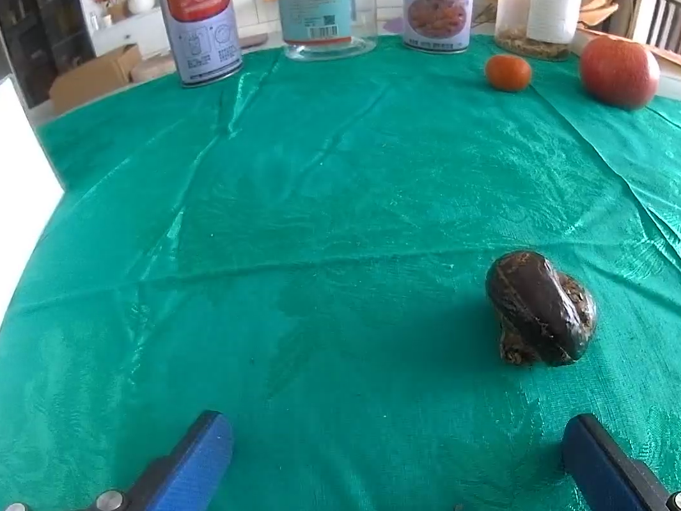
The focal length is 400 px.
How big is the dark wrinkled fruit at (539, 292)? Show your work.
Real span ≈ 3.5 cm
Opposite edges: (530, 250), (556, 365)
Span in the image = √((556 - 530)² + (365 - 250)²) = 118 px
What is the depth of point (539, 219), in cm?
16.7
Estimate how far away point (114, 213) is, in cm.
17.5
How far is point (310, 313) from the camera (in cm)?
13.7
